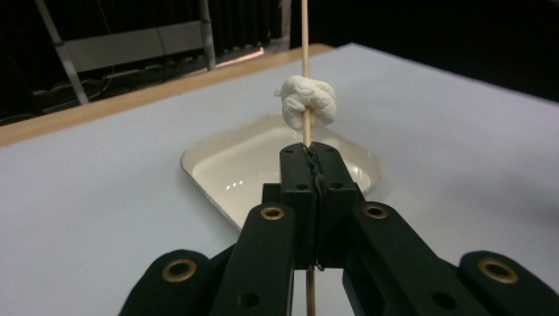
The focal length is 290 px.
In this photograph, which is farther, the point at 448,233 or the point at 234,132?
the point at 234,132

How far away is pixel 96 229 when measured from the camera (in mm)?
227

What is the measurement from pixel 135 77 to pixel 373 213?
7.267 ft

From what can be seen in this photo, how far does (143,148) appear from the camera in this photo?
1.029 ft

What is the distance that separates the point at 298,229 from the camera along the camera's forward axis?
0.261 feet

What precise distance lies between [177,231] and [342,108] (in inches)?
10.44

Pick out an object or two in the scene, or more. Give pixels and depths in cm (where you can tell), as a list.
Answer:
- pale blue table cover (99, 198): 25.3 cm
- thin wooden skewer (305, 40)
- shallow cream tray (218, 173): 28.0 cm

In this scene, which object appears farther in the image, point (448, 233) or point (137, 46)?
point (137, 46)

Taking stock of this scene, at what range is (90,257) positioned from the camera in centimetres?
20.8

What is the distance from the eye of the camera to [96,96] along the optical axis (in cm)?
169.6

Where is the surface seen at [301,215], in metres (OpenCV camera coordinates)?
(0.006, 0.016, 0.079)

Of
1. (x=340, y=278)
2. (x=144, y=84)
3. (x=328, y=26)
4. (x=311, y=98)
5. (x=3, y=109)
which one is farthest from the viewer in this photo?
(x=144, y=84)

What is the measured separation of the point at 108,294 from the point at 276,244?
182mm

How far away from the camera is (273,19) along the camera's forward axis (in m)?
2.554

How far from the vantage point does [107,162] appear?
0.960 feet

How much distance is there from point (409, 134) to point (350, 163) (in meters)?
0.103

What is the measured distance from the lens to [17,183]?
0.266 metres

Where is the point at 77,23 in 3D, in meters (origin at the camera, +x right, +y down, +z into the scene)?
(-1.049, -0.702, 1.470)
